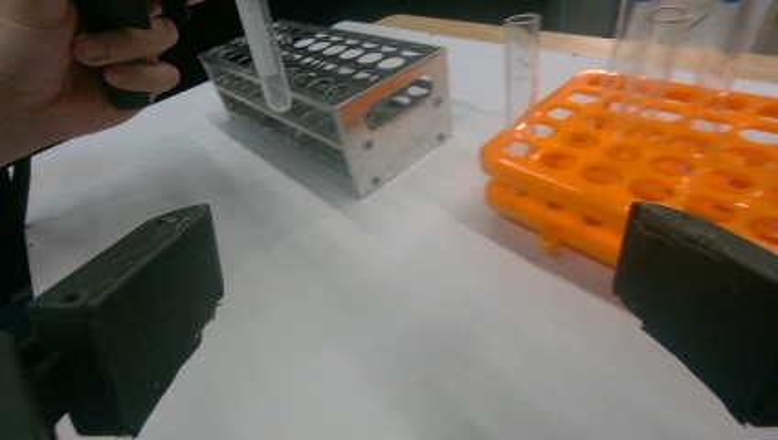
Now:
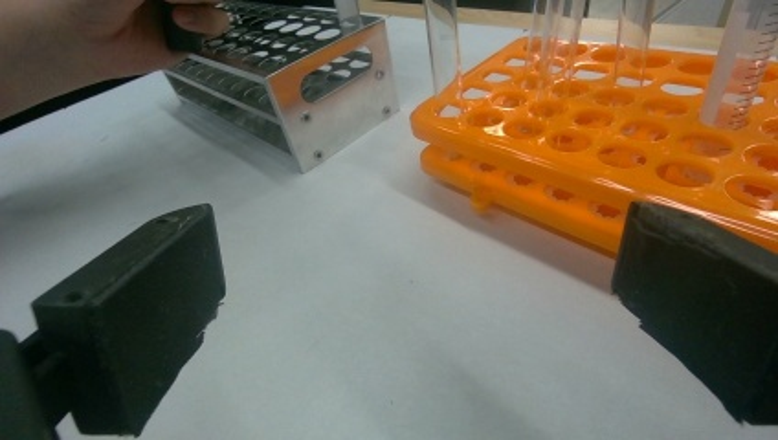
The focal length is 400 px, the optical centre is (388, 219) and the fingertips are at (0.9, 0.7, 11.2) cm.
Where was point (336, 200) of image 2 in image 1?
[397, 229]
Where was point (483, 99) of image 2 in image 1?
[552, 137]
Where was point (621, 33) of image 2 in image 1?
[701, 73]
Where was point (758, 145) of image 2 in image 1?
out of view
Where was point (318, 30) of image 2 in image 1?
[381, 58]
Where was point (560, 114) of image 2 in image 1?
[633, 157]
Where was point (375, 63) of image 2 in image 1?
[434, 90]
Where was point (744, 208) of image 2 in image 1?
out of view
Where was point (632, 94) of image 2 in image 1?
[709, 139]
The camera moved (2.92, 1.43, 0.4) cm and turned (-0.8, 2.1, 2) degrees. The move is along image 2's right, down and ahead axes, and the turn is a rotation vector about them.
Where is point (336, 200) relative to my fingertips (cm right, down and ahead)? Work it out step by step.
Match in image 1: (397, 229)
Lens distortion: small
With the camera's turn undone = (397, 229) rotated by (0.8, -2.1, -2) degrees = (383, 223)
Shift in x = 383 - 336 = 47 px
Pixels from centre = 383 - 388 = -5 px
Depth = (focal length × move right - pixels from centre × move ahead) / shift = (400 × 2.92 - (-5) × 0.4) / 47 = (1168 - (-2)) / 47 = 1170 / 47 = 24.9 cm
Right of the camera = (x - centre x) × depth / focal length = (336 - 388) × 24.9 / 400 = -3.2 cm
Down from the camera = (y - centre y) × depth / focal length = (200 - 219) × 24.9 / 400 = -1.2 cm
Offset = (right, down, depth) - fingertips = (-3.2, -1.2, 24.9) - (0.9, 0.7, 11.2) = (-4.1, -1.9, 13.7) cm
Between the fingers? no
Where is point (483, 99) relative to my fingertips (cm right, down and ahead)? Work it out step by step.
Match in image 1: (552, 137)
Lens distortion: small
With the camera's turn undone = (552, 137) rotated by (0.8, -2.1, -2) degrees = (533, 127)
Shift in x = 533 - 483 = 50 px
Pixels from centre = 533 - 388 = 145 px
Depth = (focal length × move right - pixels from centre × move ahead) / shift = (400 × 2.92 - 145 × 0.4) / 50 = (1168 - 58) / 50 = 1110 / 50 = 22.2 cm
Right of the camera = (x - centre x) × depth / focal length = (483 - 388) × 22.2 / 400 = 5.3 cm
Down from the camera = (y - centre y) × depth / focal length = (99 - 219) × 22.2 / 400 = -6.7 cm
Offset = (right, down, depth) - fingertips = (5.3, -6.7, 22.2) - (0.9, 0.7, 11.2) = (4.4, -7.4, 11.0) cm
Between the fingers? no
